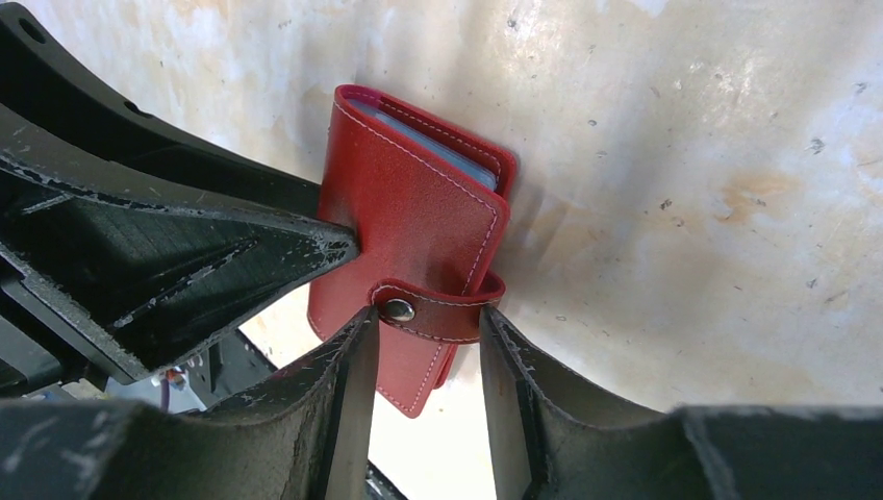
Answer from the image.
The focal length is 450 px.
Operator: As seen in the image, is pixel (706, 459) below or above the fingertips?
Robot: In the image, pixel (706, 459) is below the fingertips.
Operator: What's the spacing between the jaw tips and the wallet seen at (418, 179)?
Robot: About 44 mm straight-line.
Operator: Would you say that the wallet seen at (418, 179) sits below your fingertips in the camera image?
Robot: No.
